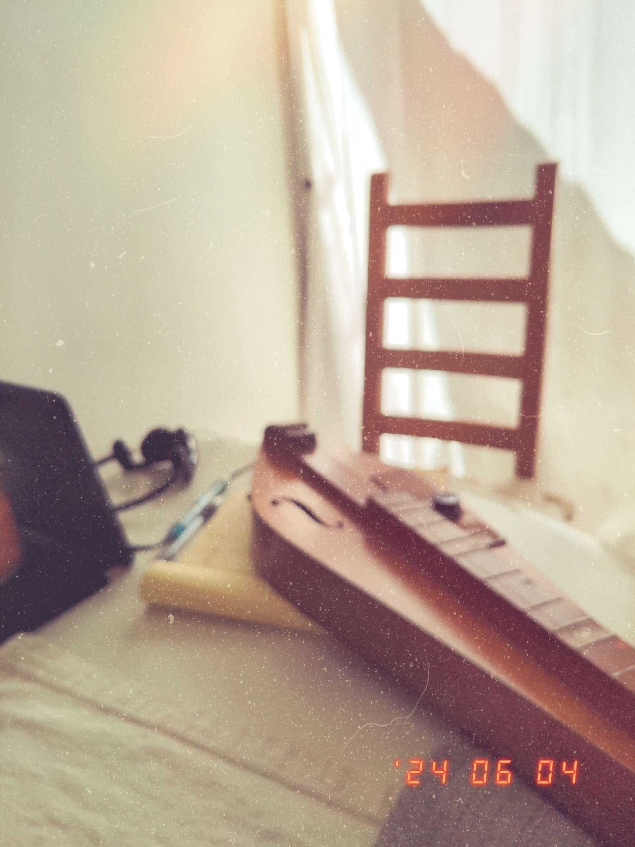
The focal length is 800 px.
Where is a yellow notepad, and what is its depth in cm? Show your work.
Position in the image: (221, 575)
Opposite edges: (153, 562), (322, 631)
Size in the image = √((322 - 153)² + (631 - 562)²) = 183 px
Actual size ≈ 16.8 cm
Distance from the camera = focal length × actual size / size in the image = 800 × 16.8 / 183 = 73.4 cm
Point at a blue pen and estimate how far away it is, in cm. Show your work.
Position in the image: (197, 511)
Opposite edges: (164, 543), (227, 480)
Size in the image = √((227 - 164)² + (543 - 480)²) = 89 px
Actual size ≈ 9.9 cm
Distance from the camera = focal length × actual size / size in the image = 800 × 9.9 / 89 = 89.0 cm
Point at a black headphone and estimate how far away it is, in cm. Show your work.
Position in the image: (156, 454)
Opposite edges: (96, 465), (197, 446)
Size in the image = √((197 - 96)² + (465 - 446)²) = 103 px
Actual size ≈ 13.0 cm
Distance from the camera = focal length × actual size / size in the image = 800 × 13.0 / 103 = 101.0 cm
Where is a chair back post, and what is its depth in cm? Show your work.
Position in the image: (536, 321)
Opposite edges: (526, 479), (546, 166)
Size in the image = √((546 - 526)² + (479 - 166)²) = 314 px
Actual size ≈ 49.8 cm
Distance from the camera = focal length × actual size / size in the image = 800 × 49.8 / 314 = 126.9 cm
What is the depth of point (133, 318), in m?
1.025
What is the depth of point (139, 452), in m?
1.036
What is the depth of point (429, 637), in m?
0.603
